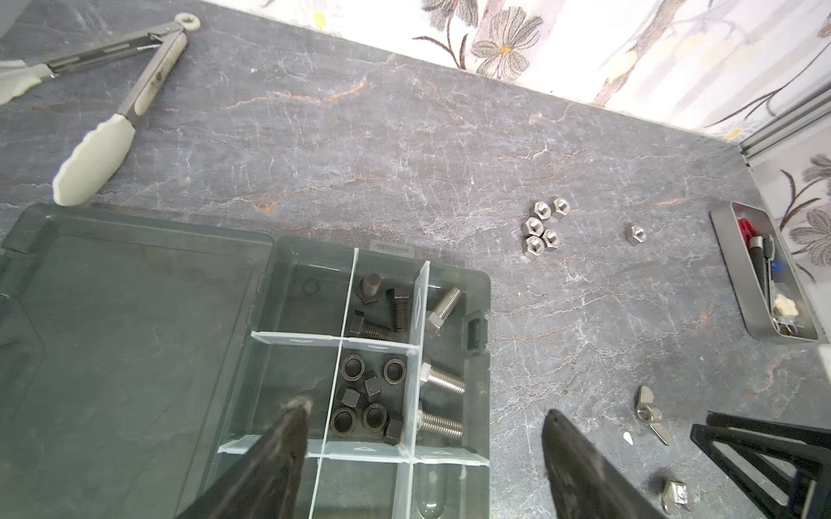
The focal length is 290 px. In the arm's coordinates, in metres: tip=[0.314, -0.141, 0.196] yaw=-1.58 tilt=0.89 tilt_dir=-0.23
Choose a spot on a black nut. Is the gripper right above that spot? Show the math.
Black nut: pixel (394, 429)
Where the gripper would land: (368, 400)
Offset right in the picture ≈ 0.022 m
Offset up in the picture ≈ -0.021 m
Picture right, in the arm's axes = (cos(yaw), sin(yaw)) = (cos(-1.58), sin(-1.58)) = (-0.009, -1.000)
Picture up, in the arm's axes = (-sin(yaw), cos(yaw)) = (1.000, -0.009)
Move = offset right × picture right + offset up × picture up = 0.022 × (-0.009, -1.000) + (-0.021) × (1.000, -0.009) = (-0.021, -0.022) m
Target = tip + move = (0.314, -0.141) + (-0.021, -0.022) = (0.293, -0.163) m
Length of the move = √((-0.021)² + (-0.022)²) = 0.030 m
Lined up (within 0.02 m)? 0.030 ≥ 0.02, so no
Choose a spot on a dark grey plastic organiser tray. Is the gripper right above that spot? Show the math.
Dark grey plastic organiser tray: pixel (165, 330)
Where the gripper would land: (368, 400)
Offset right in the picture ≈ -0.170 m
Offset up in the picture ≈ 0.052 m
Picture right, in the arm's axes = (cos(yaw), sin(yaw)) = (cos(-1.58), sin(-1.58)) = (-0.009, -1.000)
Picture up, in the arm's axes = (-sin(yaw), cos(yaw)) = (1.000, -0.009)
Move = offset right × picture right + offset up × picture up = -0.170 × (-0.009, -1.000) + 0.052 × (1.000, -0.009) = (0.054, 0.170) m
Target = tip + move = (0.314, -0.141) + (0.054, 0.170) = (0.368, 0.029) m
Length of the move = √(0.054² + 0.170²) = 0.178 m
Lined up (within 0.02 m)? 0.178 ≥ 0.02, so no
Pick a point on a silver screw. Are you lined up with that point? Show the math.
Silver screw: pixel (451, 296)
Where the gripper would land: (368, 400)
Offset right in the picture ≈ 0.079 m
Offset up in the picture ≈ 0.091 m
Picture right, in the arm's axes = (cos(yaw), sin(yaw)) = (cos(-1.58), sin(-1.58)) = (-0.009, -1.000)
Picture up, in the arm's axes = (-sin(yaw), cos(yaw)) = (1.000, -0.009)
Move = offset right × picture right + offset up × picture up = 0.079 × (-0.009, -1.000) + 0.091 × (1.000, -0.009) = (0.090, -0.080) m
Target = tip + move = (0.314, -0.141) + (0.090, -0.080) = (0.404, -0.221) m
Length of the move = √(0.090² + (-0.080)²) = 0.120 m
Lined up (within 0.02 m)? 0.120 ≥ 0.02, so no
